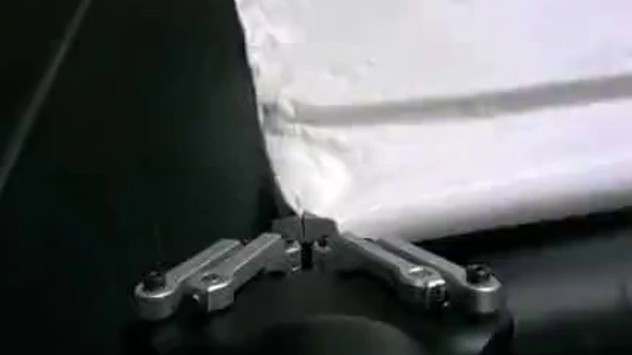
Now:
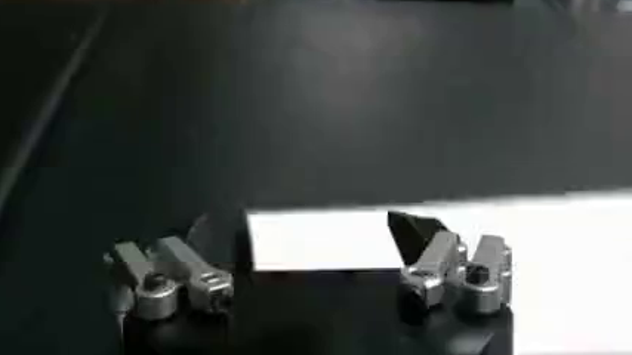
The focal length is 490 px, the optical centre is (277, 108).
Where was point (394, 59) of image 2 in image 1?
out of view
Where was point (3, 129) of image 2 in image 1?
[42, 45]
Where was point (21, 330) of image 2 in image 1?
[77, 154]
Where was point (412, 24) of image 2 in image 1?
out of view
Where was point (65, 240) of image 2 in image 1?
[101, 101]
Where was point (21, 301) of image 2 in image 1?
[74, 139]
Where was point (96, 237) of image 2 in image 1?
[124, 95]
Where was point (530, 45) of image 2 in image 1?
out of view
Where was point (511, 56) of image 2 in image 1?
out of view
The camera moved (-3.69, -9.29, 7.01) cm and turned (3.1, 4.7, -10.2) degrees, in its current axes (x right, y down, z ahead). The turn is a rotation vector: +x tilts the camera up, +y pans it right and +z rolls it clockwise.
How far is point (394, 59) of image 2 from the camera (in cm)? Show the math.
Same point in image 1: out of view, so can't triangulate
Estimated depth ≈ 49.2 cm
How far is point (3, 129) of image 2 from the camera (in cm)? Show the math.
Same point in image 1: (42, 45)
Lens distortion: small
Without the rotation = (42, 45) rotated by (-3.1, -4.7, 10.2) degrees = (6, 24)
Shift in y = 24 − 129 = -105 px
Pixels from centre = 24 − 108 = -84 px
Depth = (focal length × move down − pixels from centre × move ahead) / shift = (490 × (-9.29) − (-84) × 7.01) / (-105) = (-4552.1 − (-588.84)) / (-105) = -3963.26 / (-105) = 37.7 cm
